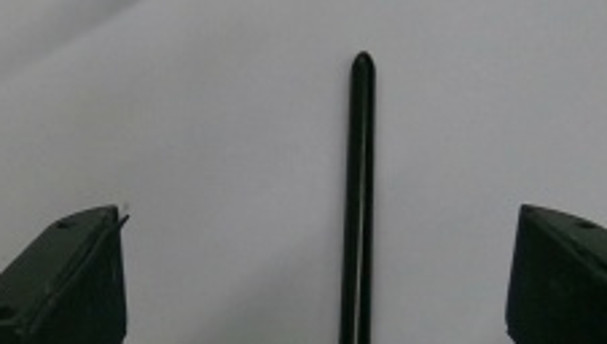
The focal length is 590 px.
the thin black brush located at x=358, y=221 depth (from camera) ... 15 cm
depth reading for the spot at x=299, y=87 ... 18 cm
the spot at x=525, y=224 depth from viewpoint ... 10 cm
